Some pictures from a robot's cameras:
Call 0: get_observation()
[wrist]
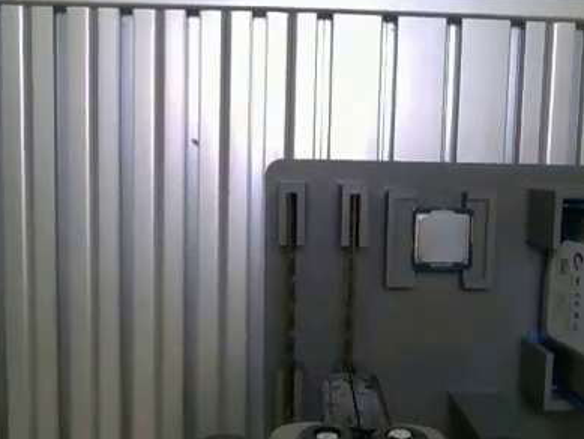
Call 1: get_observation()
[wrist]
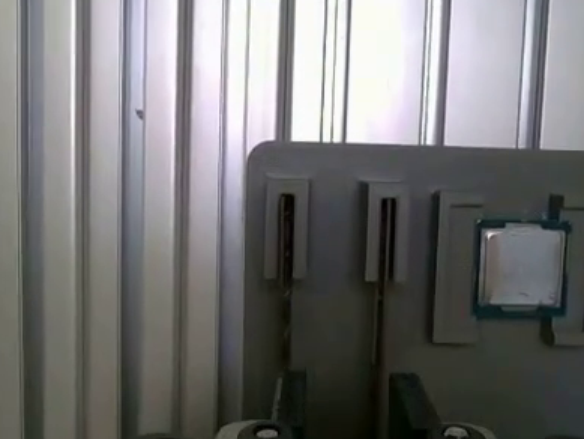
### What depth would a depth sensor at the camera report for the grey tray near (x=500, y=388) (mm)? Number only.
234

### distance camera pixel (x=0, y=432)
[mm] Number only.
245

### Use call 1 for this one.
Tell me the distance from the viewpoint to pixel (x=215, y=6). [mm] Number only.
232

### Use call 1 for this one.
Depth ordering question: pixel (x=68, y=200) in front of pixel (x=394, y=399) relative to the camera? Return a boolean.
false

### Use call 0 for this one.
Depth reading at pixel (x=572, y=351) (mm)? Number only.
321

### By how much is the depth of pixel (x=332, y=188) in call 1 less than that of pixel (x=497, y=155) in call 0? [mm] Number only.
137

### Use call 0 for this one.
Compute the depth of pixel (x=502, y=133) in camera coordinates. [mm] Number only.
363

